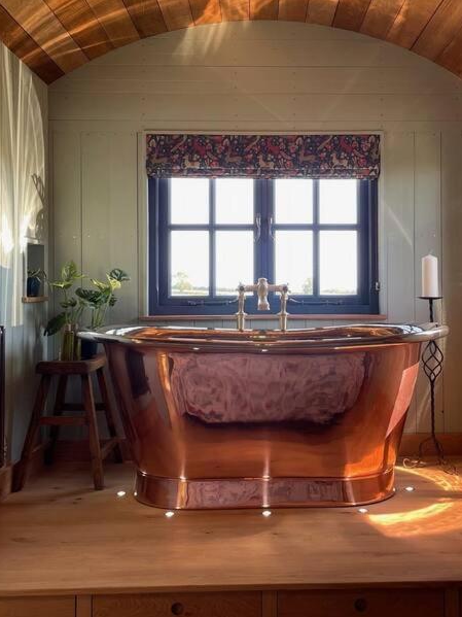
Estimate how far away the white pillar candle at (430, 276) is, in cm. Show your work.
Endpoints: (431, 254), (430, 300)
Actual size ≈ 21.4 cm
Size in pixels = √((431 − 430)² + (300 − 254)²) = 46 px
Focal length ≈ 730 px
Depth = focal length × actual size / size in pixels = 730 × 21.4 / 46 = 339.6 cm
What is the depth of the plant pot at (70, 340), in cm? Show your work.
Endpoints: (70, 324), (69, 361)
Actual size ≈ 17.0 cm
Size in pixels = √((70 − 69)² + (361 − 324)²) = 37 px
Depth = focal length × actual size / size in pixels = 730 × 17.0 / 37 = 335.4 cm
